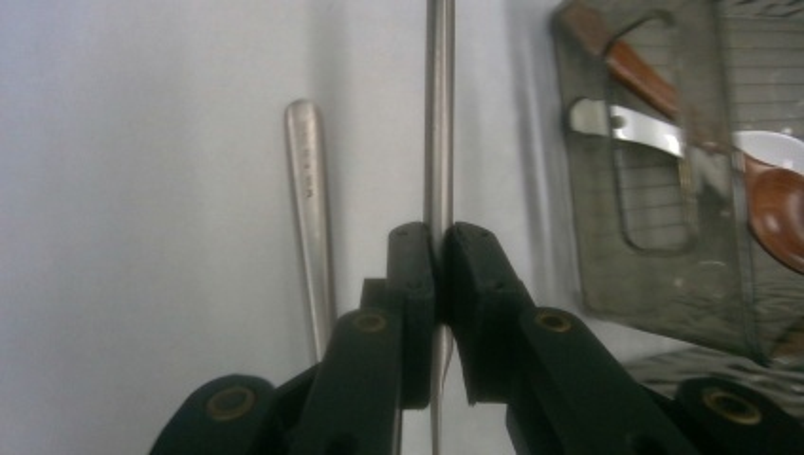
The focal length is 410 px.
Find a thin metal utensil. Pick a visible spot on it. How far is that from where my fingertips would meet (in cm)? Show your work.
Where the fingertips would meet: at (433, 259), depth ≈ 11.2 cm
Thin metal utensil: at (302, 116), depth ≈ 16.2 cm
Ahead = object depth − fingertip depth = 16.2 − 11.2 = 5.0 cm
Right of the fingertips ≈ -4.8 cm
Down from the fingertips ≈ -5.3 cm
Straight-line distance = √(ahead² + right² + down²) = √(5.0² + (-4.8)² + (-5.3)²) = 8.7 cm
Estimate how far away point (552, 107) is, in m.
0.194
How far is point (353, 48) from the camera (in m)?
0.169
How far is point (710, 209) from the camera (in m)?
0.128
